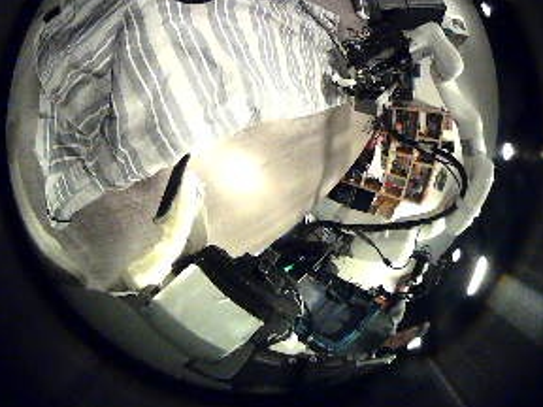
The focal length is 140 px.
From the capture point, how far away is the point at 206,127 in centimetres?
11.6

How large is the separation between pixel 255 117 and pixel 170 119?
0.10 m

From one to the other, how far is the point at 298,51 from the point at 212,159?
0.794ft

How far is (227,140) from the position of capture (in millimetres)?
184

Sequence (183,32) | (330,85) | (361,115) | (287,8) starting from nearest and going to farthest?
1. (183,32)
2. (287,8)
3. (330,85)
4. (361,115)

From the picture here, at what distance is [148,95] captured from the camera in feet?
0.26

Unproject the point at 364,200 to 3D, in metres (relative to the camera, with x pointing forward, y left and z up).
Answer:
(2.482, -1.704, -0.090)

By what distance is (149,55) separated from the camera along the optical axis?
0.175ft

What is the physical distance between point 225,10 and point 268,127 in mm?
192

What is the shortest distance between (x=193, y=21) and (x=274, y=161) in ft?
0.82

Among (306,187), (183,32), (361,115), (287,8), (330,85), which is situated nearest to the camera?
(183,32)

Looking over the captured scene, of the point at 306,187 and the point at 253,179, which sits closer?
the point at 253,179

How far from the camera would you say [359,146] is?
1.852ft

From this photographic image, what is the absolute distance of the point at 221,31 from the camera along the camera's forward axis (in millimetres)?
71

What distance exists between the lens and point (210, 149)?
6.95 inches

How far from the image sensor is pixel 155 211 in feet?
0.57

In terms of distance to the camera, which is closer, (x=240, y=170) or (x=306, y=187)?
(x=240, y=170)

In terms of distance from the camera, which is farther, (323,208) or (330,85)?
(323,208)

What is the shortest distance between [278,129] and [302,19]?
23.8 cm

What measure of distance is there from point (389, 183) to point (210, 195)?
2.91 metres

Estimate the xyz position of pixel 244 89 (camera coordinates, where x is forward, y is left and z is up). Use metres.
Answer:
(0.124, 0.032, 0.126)

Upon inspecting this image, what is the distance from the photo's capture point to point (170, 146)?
10.3 cm

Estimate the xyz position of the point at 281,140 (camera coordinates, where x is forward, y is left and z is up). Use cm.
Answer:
(24.8, -2.0, 11.4)
